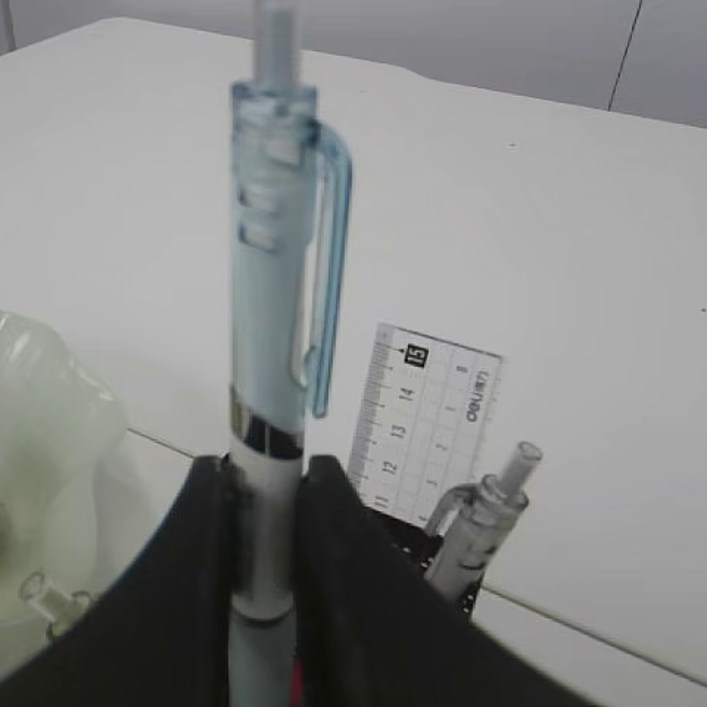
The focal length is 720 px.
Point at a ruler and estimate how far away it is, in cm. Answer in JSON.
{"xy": [430, 386], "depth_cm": 16.7}
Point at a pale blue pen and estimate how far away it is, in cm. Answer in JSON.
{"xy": [283, 150], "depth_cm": 8.7}
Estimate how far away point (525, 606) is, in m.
0.287
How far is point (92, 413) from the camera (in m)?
0.304
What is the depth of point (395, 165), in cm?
60.3
